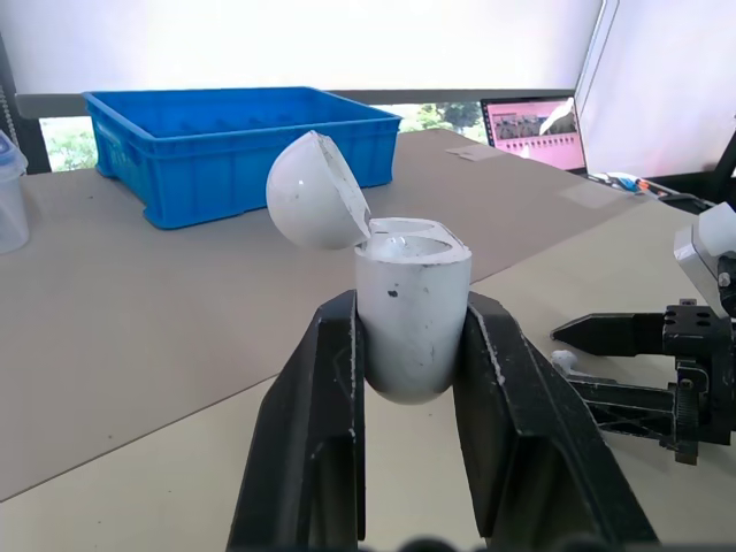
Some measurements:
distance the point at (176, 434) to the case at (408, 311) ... 19.1 cm
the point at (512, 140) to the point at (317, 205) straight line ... 110.0 cm
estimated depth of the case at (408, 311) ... 7.3 cm
